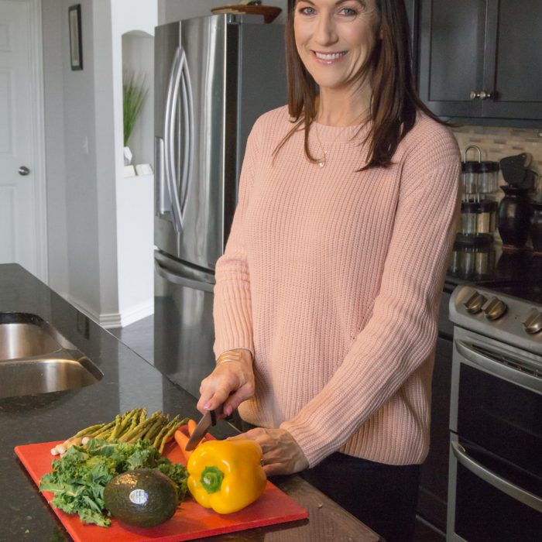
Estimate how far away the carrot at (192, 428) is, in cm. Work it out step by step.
Opposite edges: (195, 420), (189, 436)
Physical span ≈ 2.8 cm
Span in pixels = sqrt((195 - 189)^2 + (436 - 420)^2) = 17 px
Focal length ≈ 890 px
Distance from the camera = focal length * physical span / span in pixels = 890 * 2.8 / 17 = 146.6 cm
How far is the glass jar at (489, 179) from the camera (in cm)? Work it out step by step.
Opposite edges: (490, 160), (489, 194)
Physical span ≈ 13.4 cm
Span in pixels = sqrt((490 - 489)^2 + (194 - 160)^2) = 34 px
Distance from the camera = focal length * physical span / span in pixels = 890 * 13.4 / 34 = 350.8 cm
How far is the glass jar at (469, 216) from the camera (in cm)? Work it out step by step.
Opposite edges: (470, 201), (468, 234)
Physical span ≈ 13.0 cm
Span in pixels = sqrt((470 - 468)^2 + (234 - 201)^2) = 33 px
Distance from the camera = focal length * physical span / span in pixels = 890 * 13.0 / 33 = 350.6 cm
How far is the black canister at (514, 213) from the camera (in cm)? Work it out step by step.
Opposite edges: (516, 187), (511, 248)
Physical span ≈ 23.3 cm
Span in pixels = sqrt((516 - 511)^2 + (248 - 187)^2) = 61 px
Distance from the camera = focal length * physical span / span in pixels = 890 * 23.3 / 61 = 340.0 cm
